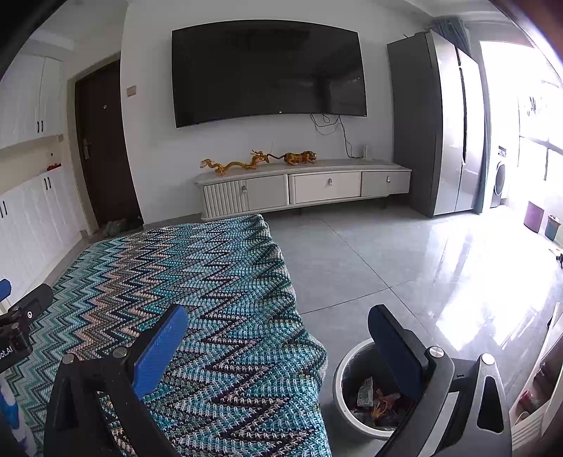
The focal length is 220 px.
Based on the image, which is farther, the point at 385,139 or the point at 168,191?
the point at 385,139

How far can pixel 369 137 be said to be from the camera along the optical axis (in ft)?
5.666

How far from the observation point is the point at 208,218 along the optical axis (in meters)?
1.455

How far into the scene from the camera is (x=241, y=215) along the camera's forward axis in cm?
150.9

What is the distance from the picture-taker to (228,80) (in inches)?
47.84

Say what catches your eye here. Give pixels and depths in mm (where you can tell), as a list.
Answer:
- tall grey refrigerator [436, 123]: 1192 mm
- trash bin [347, 404]

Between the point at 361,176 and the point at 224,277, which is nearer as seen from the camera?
the point at 224,277

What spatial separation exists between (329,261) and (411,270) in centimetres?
48.3

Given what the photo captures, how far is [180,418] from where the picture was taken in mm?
141

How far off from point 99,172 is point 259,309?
8.708 feet

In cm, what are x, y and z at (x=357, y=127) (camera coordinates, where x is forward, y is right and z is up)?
(165.8, 71.3, 105.6)

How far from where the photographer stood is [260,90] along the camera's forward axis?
1.312 m

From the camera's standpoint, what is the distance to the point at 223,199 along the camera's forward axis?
1422mm

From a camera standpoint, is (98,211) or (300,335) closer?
(300,335)

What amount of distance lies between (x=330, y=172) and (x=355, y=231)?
0.473 m

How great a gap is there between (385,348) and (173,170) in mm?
1767

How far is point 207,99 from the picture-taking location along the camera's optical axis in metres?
1.249

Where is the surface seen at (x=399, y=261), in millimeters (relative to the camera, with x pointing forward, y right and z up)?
(1110, 701, -96)
